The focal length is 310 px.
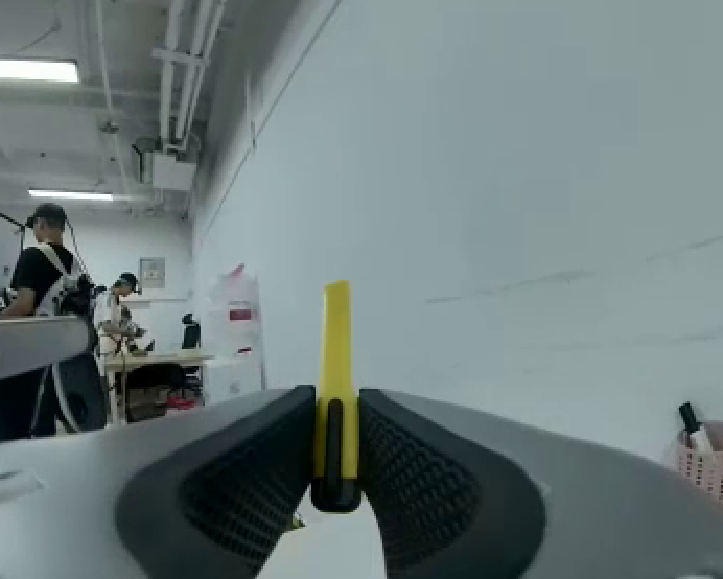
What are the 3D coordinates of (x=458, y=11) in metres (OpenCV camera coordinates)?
(0.216, -0.563, 0.490)

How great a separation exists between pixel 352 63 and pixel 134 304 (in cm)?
515.0

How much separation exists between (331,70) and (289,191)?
0.52 m

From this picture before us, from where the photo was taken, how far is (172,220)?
187.95 inches

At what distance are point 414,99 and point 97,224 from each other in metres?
5.62

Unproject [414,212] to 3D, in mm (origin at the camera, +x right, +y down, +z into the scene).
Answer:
(119, -168, 674)

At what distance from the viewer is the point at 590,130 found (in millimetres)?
361

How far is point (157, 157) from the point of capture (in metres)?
2.69

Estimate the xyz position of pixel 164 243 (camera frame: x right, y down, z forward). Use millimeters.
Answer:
(-3335, -699, 4699)

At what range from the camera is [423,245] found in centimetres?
66.1

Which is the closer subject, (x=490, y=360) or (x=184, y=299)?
(x=490, y=360)

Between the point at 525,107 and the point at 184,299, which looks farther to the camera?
the point at 184,299

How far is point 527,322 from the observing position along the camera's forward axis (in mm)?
483

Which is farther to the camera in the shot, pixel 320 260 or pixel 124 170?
pixel 124 170

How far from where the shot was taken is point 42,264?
1118 millimetres

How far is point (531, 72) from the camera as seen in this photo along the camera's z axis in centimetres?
40.9

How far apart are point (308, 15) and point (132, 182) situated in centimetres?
412.9

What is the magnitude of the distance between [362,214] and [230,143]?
1.90 meters

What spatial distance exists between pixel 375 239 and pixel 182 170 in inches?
127.11

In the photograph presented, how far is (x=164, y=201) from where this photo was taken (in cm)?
433.2

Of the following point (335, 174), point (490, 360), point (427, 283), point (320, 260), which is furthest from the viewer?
point (320, 260)

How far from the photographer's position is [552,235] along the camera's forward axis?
0.44m

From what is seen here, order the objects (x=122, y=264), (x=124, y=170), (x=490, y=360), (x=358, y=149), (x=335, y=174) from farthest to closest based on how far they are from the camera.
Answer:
(x=122, y=264) → (x=124, y=170) → (x=335, y=174) → (x=358, y=149) → (x=490, y=360)
